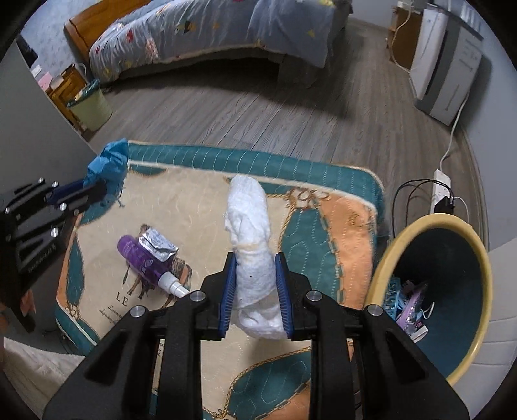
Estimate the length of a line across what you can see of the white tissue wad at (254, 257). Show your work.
Actual span ≈ 2.4 cm
Edge pixels: (236, 260), (275, 254)
Span in the image = √((275 − 236)² + (260 − 254)²) = 39 px
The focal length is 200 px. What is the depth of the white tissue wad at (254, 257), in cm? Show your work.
Distance = focal length × actual span ÷ span in the image = 200 × 2.4 ÷ 39 = 12.3 cm
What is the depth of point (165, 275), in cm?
20.7
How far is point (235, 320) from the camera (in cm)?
11.1
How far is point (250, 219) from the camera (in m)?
0.129
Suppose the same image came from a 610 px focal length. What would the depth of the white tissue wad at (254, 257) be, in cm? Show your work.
Distance = focal length × actual span ÷ span in the image = 610 × 2.4 ÷ 39 = 37.5 cm
